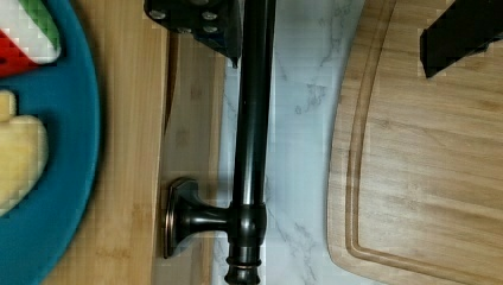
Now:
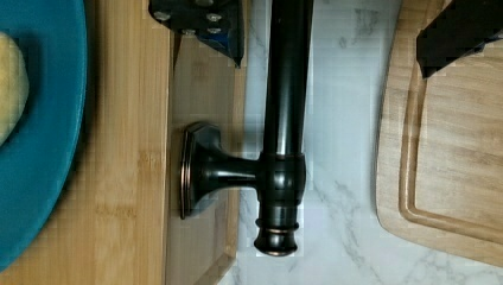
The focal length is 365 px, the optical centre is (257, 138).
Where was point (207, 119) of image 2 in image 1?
[187, 175]
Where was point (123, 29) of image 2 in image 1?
[126, 111]
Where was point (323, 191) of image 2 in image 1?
[285, 233]
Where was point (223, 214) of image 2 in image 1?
[199, 254]
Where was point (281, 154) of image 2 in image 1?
[247, 204]
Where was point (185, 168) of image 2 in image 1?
[169, 215]
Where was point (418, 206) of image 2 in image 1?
[361, 244]
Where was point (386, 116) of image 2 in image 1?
[332, 170]
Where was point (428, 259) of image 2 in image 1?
out of view
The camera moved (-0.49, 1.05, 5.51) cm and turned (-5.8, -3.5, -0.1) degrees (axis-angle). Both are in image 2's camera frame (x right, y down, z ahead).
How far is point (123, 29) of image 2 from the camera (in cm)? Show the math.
Match in image 1: (126, 111)
Lens distortion: small
Corrected for the turn = (126, 111) rotated by (5.8, 3.5, 0.1) degrees = (149, 74)
Parallax in y = 74 − 29 = 45 px
Pixels from centre = 74 − 138 = -64 px
Depth = (focal length × move down − pixels from centre × move ahead) ÷ parallax = (365 × 1.05 − (-64) × 5.51) ÷ 45 = (383.25 − (-352.64)) ÷ 45 = 735.89 ÷ 45 = 16.4 cm
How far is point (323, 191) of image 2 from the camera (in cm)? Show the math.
Match in image 1: (285, 233)
Lens distortion: small
Corrected for the turn = (285, 233) rotated by (5.8, 3.5, 0.1) degrees = (307, 195)
Parallax in x = 307 − 323 = -16 px
Pixels from centre = 307 − 257 = 50 px
Depth = (focal length × move right − pixels from centre × move ahead) ÷ parallax = (365 × (-0.49) − 50 × 5.51) ÷ (-16) = (-178.85 − 275.5) ÷ (-16) = -454.35 ÷ (-16) = 28.4 cm
